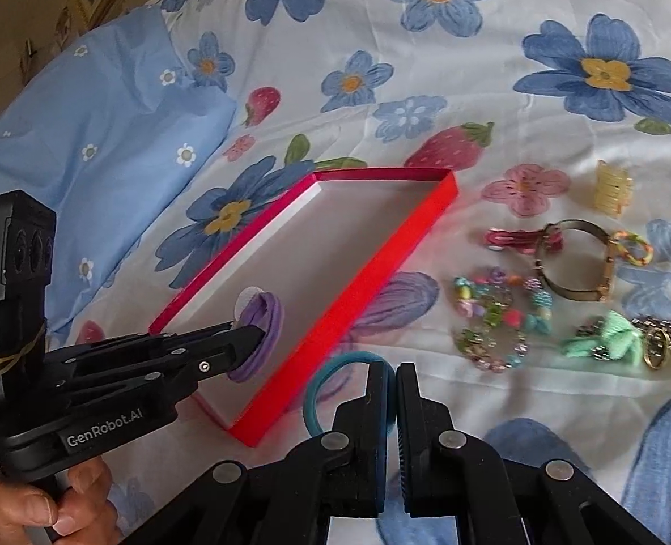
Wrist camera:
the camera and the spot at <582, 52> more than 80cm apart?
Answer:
No.
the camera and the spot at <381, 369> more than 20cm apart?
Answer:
No.
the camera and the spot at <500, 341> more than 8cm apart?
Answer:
Yes.
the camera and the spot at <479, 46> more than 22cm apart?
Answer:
Yes.
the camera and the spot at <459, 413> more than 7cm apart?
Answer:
Yes.
